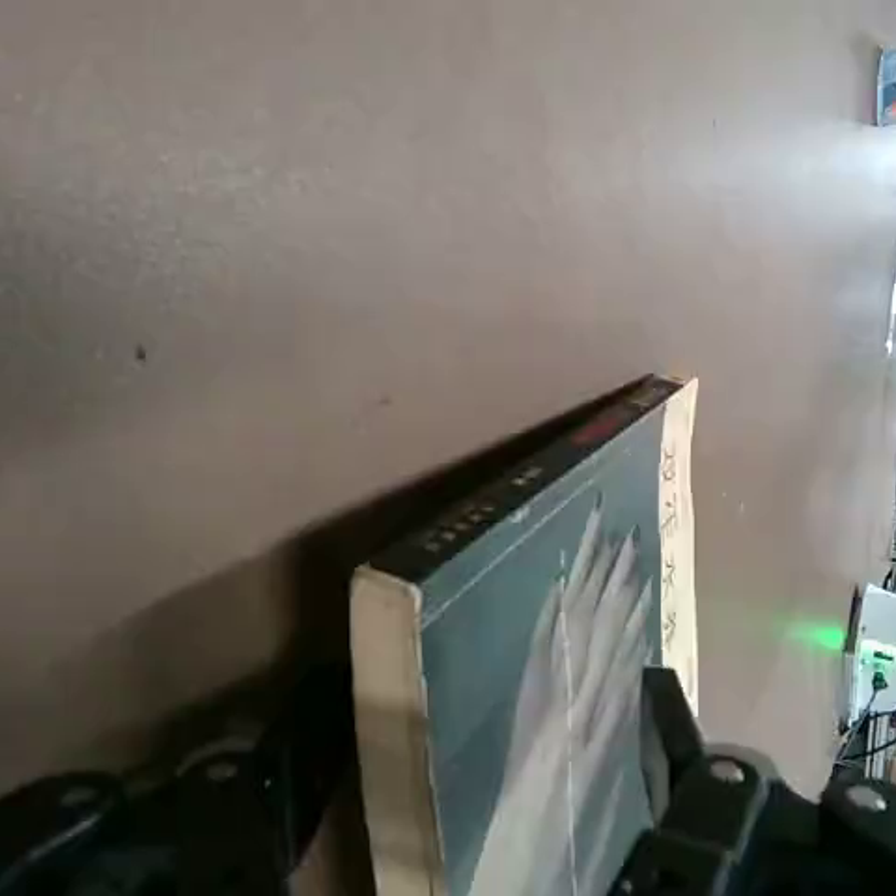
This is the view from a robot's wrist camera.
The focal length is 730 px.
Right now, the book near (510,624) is 17 mm from the gripper tips.
